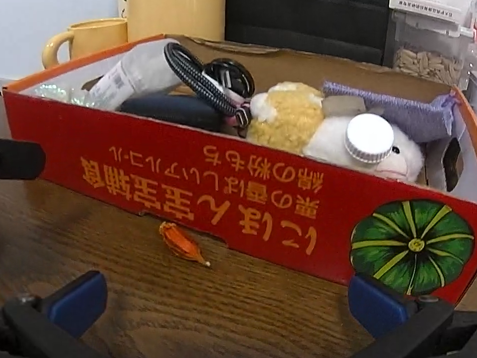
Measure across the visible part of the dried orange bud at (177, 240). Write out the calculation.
Real span ≈ 3.5 cm
Opposite edges: (160, 223), (203, 266)
Span in pixels = √((203 − 160)² + (266 − 223)²) = 61 px
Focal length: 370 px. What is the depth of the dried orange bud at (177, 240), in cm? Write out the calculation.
Distance = focal length × real span / span in pixels = 370 × 3.5 / 61 = 21.2 cm
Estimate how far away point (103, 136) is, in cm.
20.3
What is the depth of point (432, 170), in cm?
26.9
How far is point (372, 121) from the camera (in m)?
0.20
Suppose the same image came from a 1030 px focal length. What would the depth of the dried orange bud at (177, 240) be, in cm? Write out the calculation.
Distance = focal length × real span / span in pixels = 1030 × 3.5 / 61 = 59.1 cm
